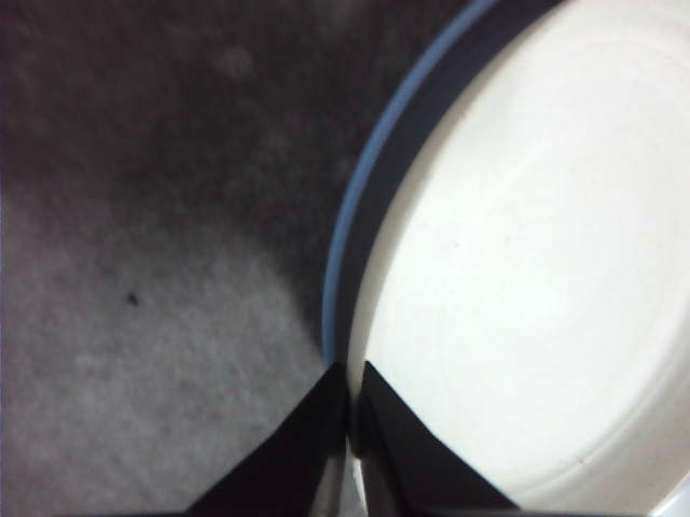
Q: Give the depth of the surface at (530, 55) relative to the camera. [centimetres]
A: 12.9 centimetres
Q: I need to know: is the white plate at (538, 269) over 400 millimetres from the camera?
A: no
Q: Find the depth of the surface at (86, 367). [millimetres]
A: 140 millimetres
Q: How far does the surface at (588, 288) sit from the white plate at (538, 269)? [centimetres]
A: 3.0 centimetres
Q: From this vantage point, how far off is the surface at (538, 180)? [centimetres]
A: 15.2 centimetres
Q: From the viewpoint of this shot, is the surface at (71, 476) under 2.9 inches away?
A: no
